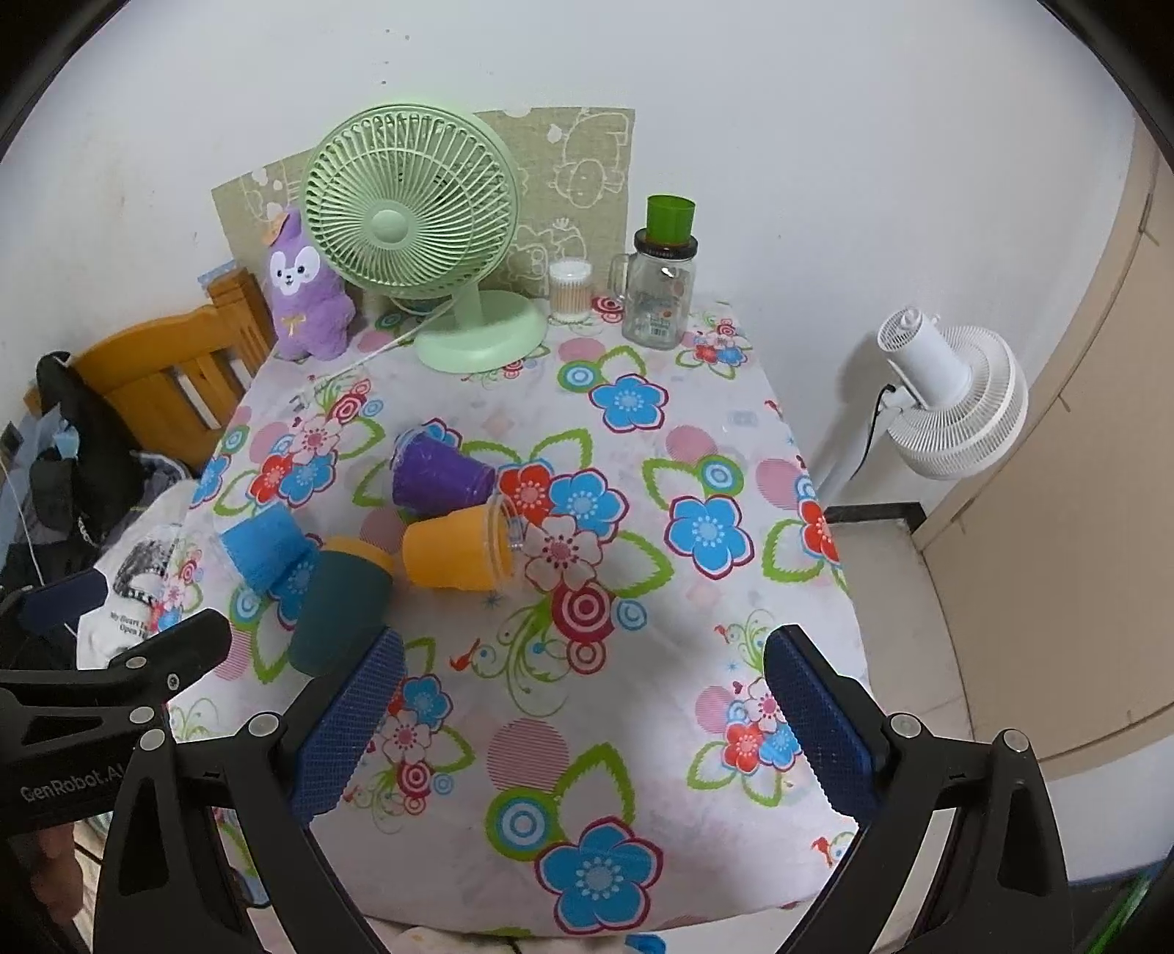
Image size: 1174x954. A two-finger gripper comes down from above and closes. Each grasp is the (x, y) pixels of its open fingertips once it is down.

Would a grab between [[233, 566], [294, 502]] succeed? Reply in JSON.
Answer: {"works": true}

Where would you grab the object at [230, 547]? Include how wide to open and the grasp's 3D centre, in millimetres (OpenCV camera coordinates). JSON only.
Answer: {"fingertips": [[242, 584], [294, 508]], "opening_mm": 89, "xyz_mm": [-288, 40, 338]}

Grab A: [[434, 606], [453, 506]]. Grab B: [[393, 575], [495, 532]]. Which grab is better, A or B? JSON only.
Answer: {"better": "A", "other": "finger_hits_object"}

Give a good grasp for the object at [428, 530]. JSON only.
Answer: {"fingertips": [[454, 605], [473, 503]]}

